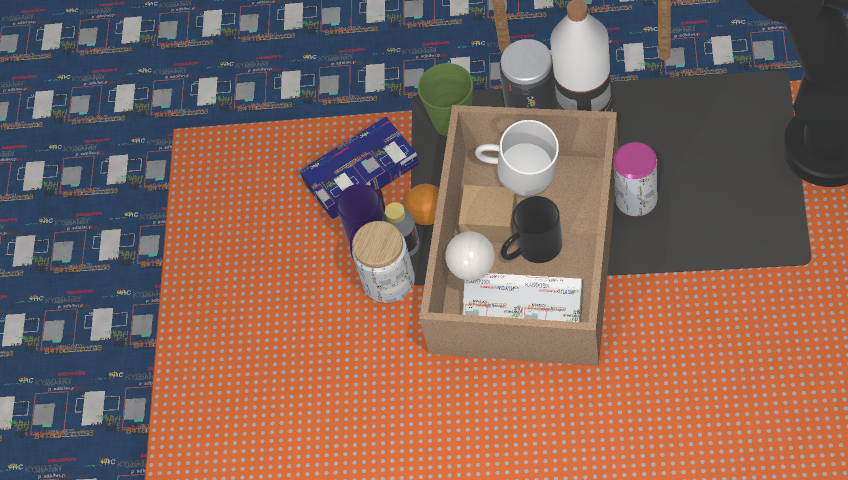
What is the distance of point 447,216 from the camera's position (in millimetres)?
2580

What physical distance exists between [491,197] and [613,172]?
194 millimetres

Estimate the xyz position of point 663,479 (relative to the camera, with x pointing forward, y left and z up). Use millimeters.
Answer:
(2410, -347, -347)

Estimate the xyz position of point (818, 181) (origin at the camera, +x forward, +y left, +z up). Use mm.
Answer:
(2600, -617, 92)

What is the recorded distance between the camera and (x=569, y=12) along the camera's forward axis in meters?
2.46

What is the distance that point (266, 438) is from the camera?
2524 mm

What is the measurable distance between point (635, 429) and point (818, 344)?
0.30 m

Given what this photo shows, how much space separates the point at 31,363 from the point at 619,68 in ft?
4.97

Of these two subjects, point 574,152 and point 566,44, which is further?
point 574,152

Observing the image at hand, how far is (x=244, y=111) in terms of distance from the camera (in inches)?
157.15

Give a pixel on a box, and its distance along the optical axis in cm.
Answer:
[488, 212], 260.0 cm

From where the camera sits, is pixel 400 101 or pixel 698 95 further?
pixel 400 101

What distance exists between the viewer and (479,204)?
8.560 feet

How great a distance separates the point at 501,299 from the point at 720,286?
34.0 cm

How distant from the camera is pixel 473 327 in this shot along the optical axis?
245.5 cm

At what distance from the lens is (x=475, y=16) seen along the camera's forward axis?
4.04m

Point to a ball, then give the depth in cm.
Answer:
(469, 255), 246.9 cm

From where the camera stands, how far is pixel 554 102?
8.860 ft

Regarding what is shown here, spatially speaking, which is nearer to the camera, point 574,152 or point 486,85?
point 574,152
